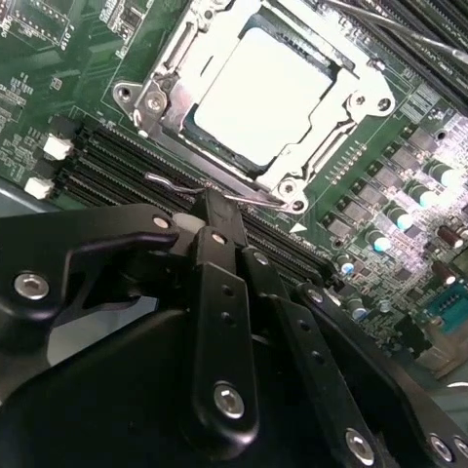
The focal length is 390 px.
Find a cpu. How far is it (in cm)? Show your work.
Pixel: (267, 93)
Edge pixels: (232, 149), (295, 53)
Apparent span = √((295 - 232)² + (149 - 53)²) = 115 px
True span ≈ 4.4 cm
Distance from the camera = focal length · true span / apparent span = 390 · 4.4 / 115 = 14.9 cm
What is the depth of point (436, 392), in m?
0.199
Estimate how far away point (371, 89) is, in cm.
16.0
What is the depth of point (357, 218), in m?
0.185
